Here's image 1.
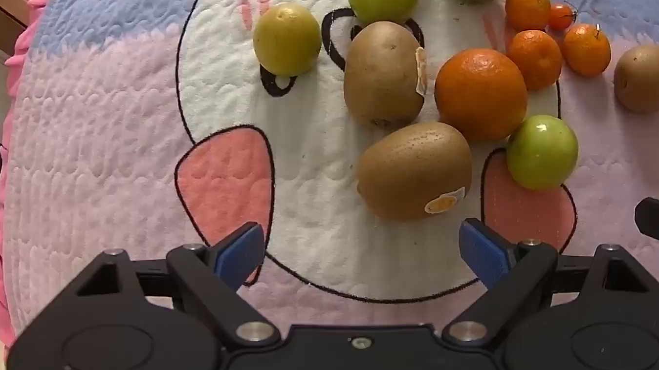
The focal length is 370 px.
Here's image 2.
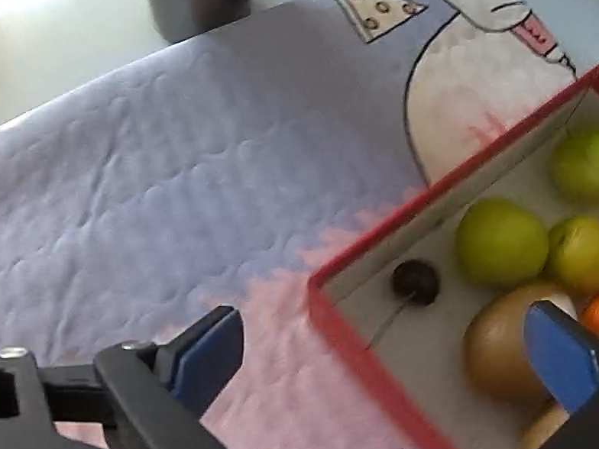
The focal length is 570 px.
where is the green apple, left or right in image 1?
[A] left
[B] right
[B]

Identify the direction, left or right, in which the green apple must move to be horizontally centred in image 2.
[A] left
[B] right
[A]

